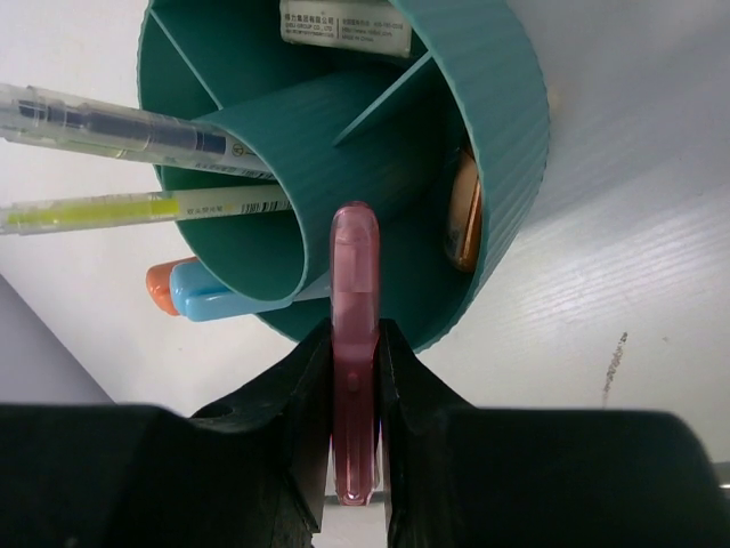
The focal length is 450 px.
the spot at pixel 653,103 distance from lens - 164 mm
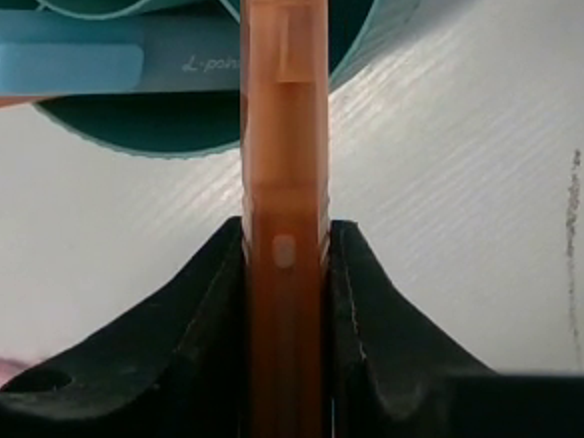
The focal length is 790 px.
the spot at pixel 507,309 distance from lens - 311 mm
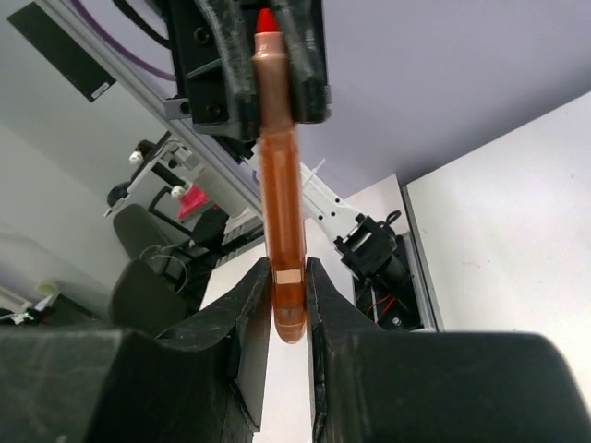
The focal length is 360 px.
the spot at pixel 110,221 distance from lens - 2704 mm
